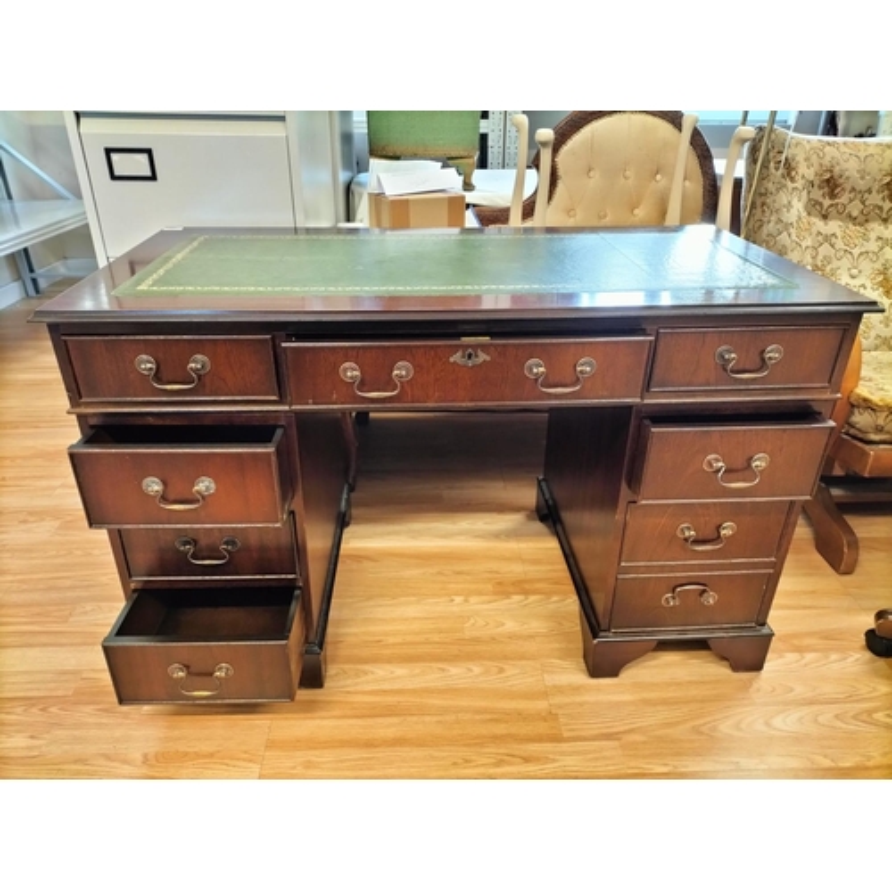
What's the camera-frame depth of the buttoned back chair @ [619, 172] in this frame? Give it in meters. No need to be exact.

2.14 meters

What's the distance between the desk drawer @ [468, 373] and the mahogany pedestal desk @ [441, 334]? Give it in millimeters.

69 millimeters

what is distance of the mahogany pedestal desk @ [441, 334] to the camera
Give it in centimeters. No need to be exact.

126 centimeters

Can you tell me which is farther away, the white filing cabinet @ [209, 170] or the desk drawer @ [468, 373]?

the white filing cabinet

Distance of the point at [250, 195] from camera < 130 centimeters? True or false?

false

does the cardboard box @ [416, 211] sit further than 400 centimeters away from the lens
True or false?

false

